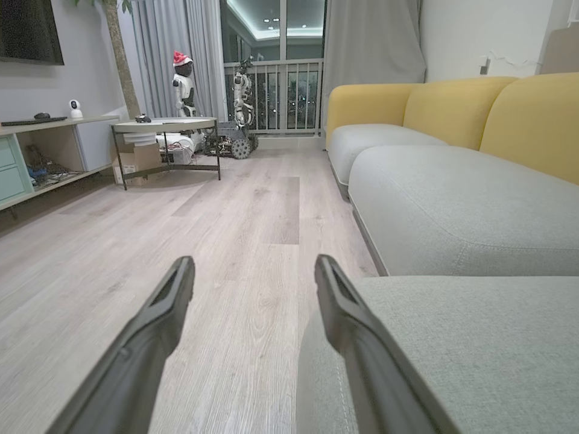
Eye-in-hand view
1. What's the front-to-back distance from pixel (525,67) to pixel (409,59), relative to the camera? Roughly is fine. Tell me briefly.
Something like 139 cm.
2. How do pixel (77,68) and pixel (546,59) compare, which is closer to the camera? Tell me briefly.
pixel (546,59)
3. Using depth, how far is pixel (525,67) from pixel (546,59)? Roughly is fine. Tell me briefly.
Looks like 15 cm.
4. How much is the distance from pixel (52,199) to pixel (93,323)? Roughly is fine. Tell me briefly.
Somewhere around 159 cm.
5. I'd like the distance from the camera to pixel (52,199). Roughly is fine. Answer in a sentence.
I'd estimate 193 cm.
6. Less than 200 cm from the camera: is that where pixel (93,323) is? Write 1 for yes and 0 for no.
1
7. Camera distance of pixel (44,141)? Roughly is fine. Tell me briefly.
Depth: 183 cm.
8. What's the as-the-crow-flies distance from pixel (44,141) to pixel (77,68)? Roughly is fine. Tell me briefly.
About 77 cm.
